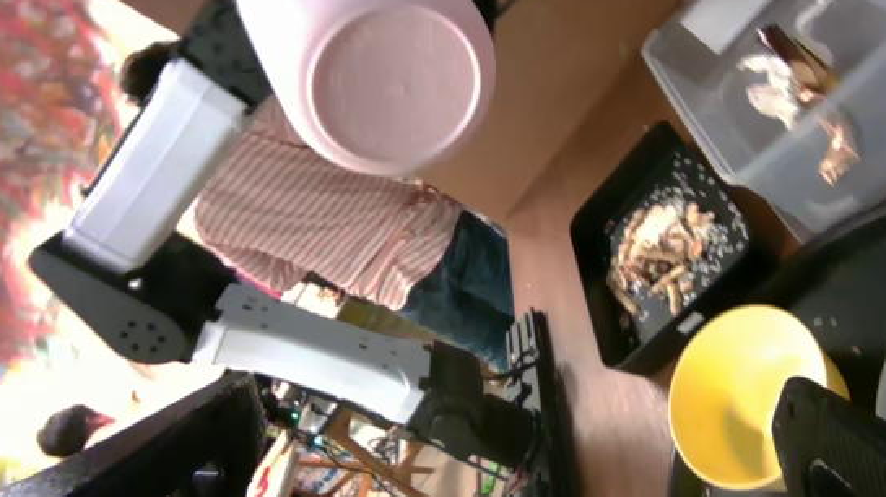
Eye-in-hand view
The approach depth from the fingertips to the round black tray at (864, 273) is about 24 cm.
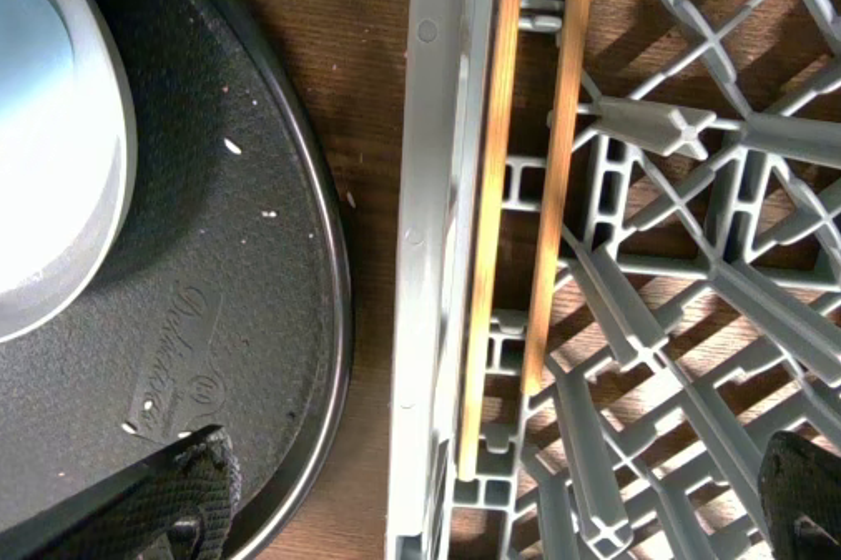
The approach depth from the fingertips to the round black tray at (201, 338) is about 12 cm.
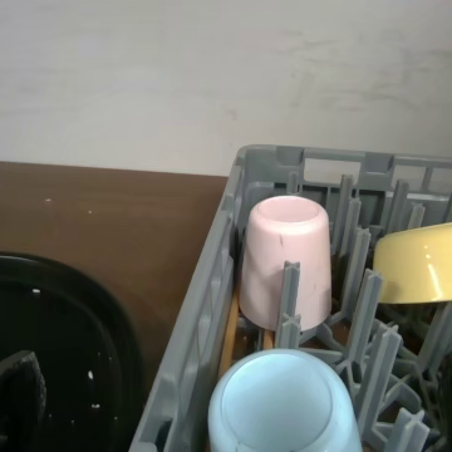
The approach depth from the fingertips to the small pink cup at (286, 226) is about 18 cm.
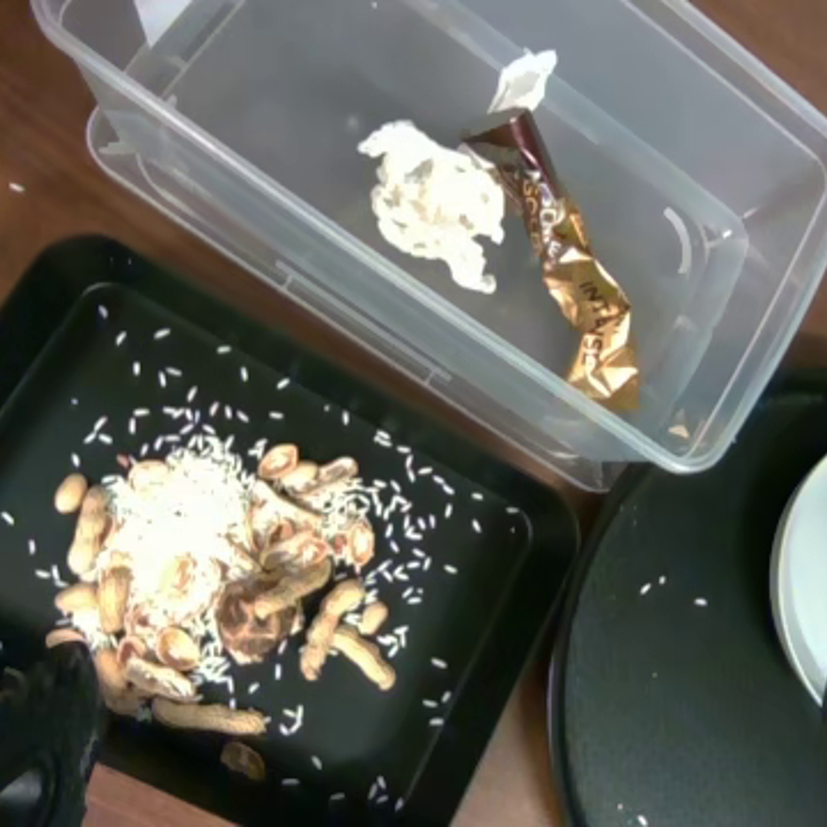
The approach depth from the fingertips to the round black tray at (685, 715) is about 21 cm.
